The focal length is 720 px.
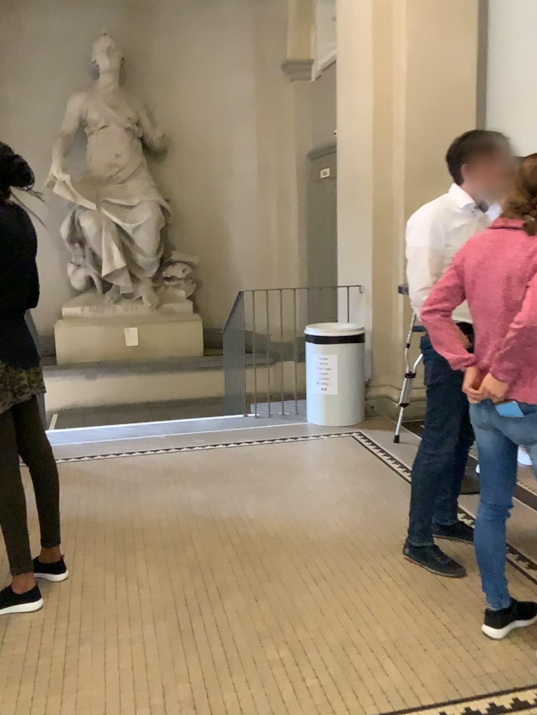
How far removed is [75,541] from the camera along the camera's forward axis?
134 inches

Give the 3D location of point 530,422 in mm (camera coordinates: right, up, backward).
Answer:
(839, -209, -2299)

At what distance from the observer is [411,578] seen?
9.64 ft

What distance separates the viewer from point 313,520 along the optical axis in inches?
140

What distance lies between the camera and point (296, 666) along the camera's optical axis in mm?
2372

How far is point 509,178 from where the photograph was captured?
7.51ft

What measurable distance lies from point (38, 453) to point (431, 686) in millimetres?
1695

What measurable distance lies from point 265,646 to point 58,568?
91 centimetres

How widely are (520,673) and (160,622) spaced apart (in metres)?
1.25

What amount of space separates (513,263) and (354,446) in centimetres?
263

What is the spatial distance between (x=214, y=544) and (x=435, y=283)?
1.63 m

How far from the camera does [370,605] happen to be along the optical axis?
2.74 metres

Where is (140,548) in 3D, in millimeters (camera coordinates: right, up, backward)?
(-583, -867, -3305)

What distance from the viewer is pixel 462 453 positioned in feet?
9.84

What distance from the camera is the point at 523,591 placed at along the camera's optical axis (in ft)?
9.08

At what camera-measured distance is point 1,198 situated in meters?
2.60

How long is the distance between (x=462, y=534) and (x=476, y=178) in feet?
5.15

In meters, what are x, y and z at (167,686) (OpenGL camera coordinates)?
(-0.32, -1.04, -2.29)
